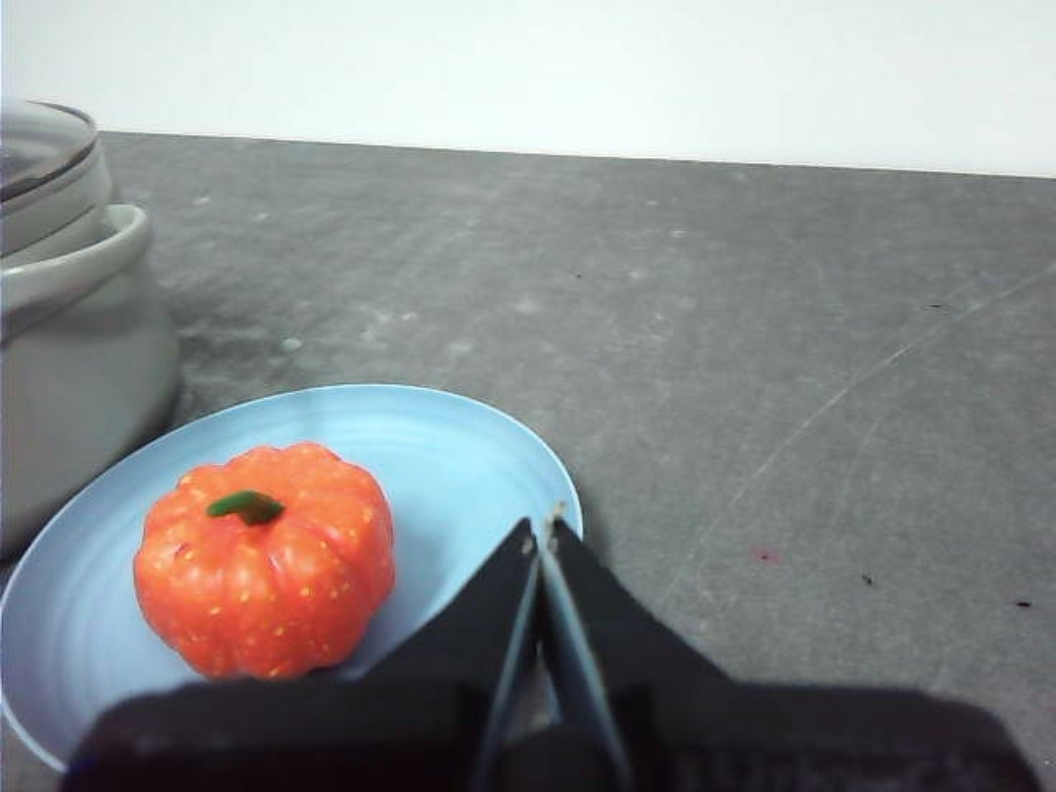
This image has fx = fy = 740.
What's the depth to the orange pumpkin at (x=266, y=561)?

about 21.9 centimeters

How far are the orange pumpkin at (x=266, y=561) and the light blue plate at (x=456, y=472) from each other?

about 11.9 centimeters

